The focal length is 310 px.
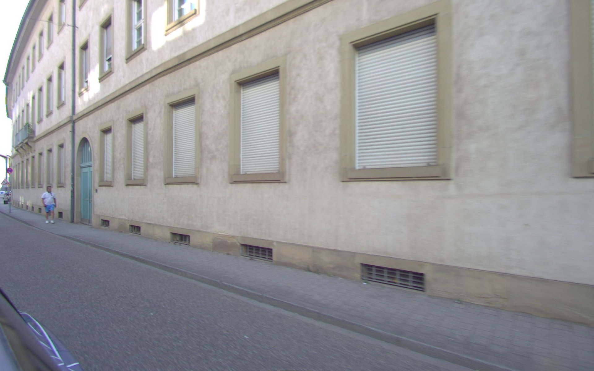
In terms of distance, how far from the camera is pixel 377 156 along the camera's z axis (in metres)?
4.95

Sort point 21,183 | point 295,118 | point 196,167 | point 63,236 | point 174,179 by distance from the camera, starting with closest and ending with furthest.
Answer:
point 295,118, point 196,167, point 174,179, point 63,236, point 21,183

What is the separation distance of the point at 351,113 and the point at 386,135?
0.67 meters

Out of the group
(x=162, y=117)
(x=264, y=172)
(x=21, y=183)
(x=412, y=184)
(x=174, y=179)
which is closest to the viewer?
(x=412, y=184)

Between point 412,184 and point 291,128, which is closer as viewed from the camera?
point 412,184

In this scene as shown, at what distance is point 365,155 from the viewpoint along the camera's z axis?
16.7 feet

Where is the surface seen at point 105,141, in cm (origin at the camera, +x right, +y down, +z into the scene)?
(-769, -170, 1268)

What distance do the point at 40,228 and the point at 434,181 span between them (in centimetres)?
1566

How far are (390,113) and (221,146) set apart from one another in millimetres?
3981

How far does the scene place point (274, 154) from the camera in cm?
635

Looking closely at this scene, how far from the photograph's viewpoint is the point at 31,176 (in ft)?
74.0

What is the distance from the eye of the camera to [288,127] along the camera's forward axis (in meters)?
5.88

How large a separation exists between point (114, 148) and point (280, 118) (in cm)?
838

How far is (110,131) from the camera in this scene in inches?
483

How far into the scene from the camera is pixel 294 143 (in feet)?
19.0

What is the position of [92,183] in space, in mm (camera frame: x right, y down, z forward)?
(-8432, -54, 13036)

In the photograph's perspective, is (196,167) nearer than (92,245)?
Yes

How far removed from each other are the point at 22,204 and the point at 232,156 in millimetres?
28462

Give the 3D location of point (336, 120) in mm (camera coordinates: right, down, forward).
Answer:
(747, -1046, 5206)

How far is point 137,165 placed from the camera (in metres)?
10.4

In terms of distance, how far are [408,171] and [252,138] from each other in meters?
3.58

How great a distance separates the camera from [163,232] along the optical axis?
345 inches

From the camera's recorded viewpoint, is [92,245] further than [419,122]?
Yes
